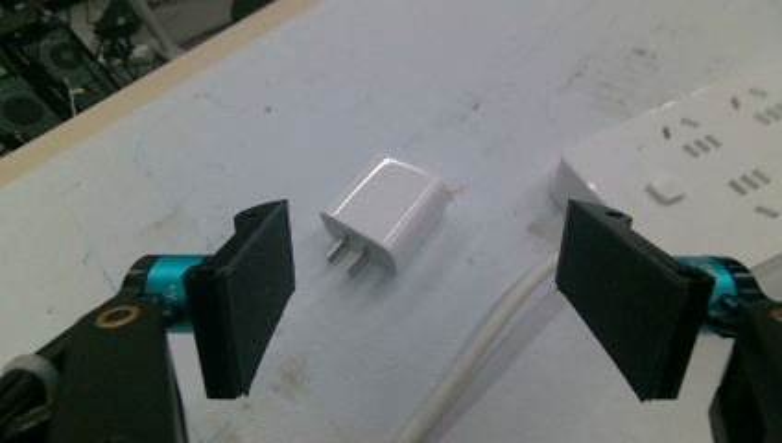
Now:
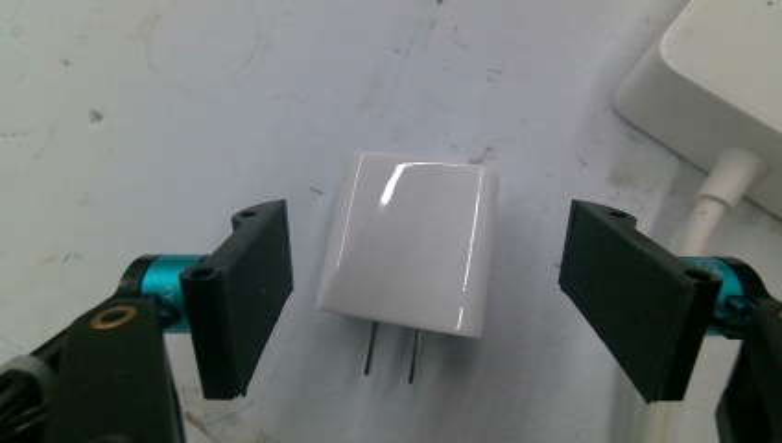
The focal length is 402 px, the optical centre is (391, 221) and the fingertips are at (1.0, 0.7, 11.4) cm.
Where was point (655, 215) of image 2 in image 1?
[543, 256]
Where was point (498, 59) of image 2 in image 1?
[493, 146]
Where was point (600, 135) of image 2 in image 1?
[534, 202]
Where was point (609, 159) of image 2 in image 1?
[533, 216]
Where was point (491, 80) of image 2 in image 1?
[483, 154]
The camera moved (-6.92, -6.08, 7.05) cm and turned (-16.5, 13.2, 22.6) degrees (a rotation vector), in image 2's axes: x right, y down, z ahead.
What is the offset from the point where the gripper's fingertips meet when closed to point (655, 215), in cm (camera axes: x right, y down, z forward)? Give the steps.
Match in image 1: (543, 256)
Lens distortion: small
Without the rotation = (543, 256) rotated by (16.5, -13.2, -22.6) degrees = (428, 100)
Shift in x = 428 - 655 = -227 px
Pixels from centre = 428 - 391 = 37 px
Depth = (focal length × move right - pixels from centre × move ahead) / shift = (402 × (-6.92) - 37 × 7.05) / (-227) = (-2781.84 - 260.85) / (-227) = -3042.69 / (-227) = 13.4 cm
Right of the camera = (x - centre x) × depth / focal length = (655 - 391) × 13.4 / 402 = 8.8 cm
Down from the camera = (y - centre y) × depth / focal length = (215 - 221) × 13.4 / 402 = -0.2 cm
From the fingertips = (right, down, depth) - fingertips = (8.8, -0.2, 13.4) - (1.0, 0.7, 11.4) = (7.8, -0.9, 2.0) cm
Between the fingers? no
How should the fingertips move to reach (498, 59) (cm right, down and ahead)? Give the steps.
Match in image 1: (493, 146)
Lens distortion: small
Without the rotation = (493, 146) rotated by (16.5, -13.2, -22.6) degrees = (342, 2)
Shift in x = 342 - 498 = -156 px
Pixels from centre = 342 - 391 = -49 px
Depth = (focal length × move right - pixels from centre × move ahead) / shift = (402 × (-6.92) - (-49) × 7.05) / (-156) = (-2781.84 - (-345.45)) / (-156) = -2436.39 / (-156) = 15.6 cm
Right of the camera = (x - centre x) × depth / focal length = (498 - 391) × 15.6 / 402 = 4.2 cm
Down from the camera = (y - centre y) × depth / focal length = (59 - 221) × 15.6 / 402 = -6.3 cm
From the fingertips = (right, down, depth) - fingertips = (4.2, -6.3, 15.6) - (1.0, 0.7, 11.4) = (3.2, -7.0, 4.2) cm
Between the fingers? no
